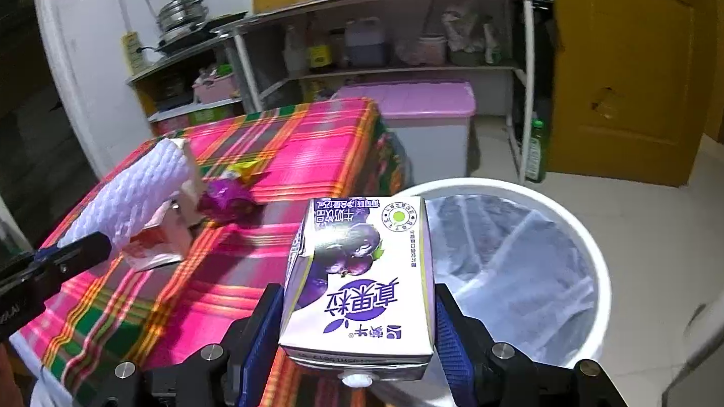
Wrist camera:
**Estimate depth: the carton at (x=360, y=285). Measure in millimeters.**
106 mm.

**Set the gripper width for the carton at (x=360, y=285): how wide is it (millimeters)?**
52 mm.

